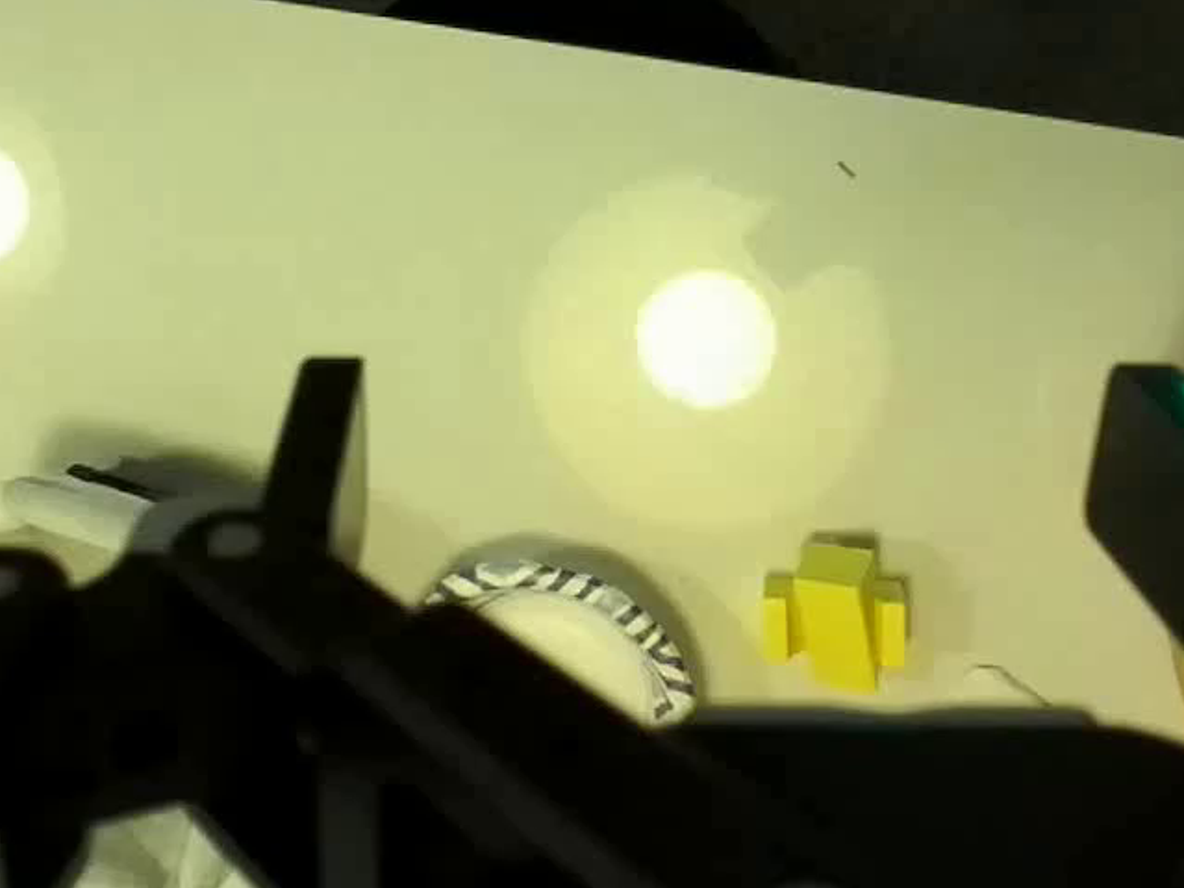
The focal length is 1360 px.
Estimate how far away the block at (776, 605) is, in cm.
58.3
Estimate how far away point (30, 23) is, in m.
0.682
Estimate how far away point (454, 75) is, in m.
0.634
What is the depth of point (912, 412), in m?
0.606
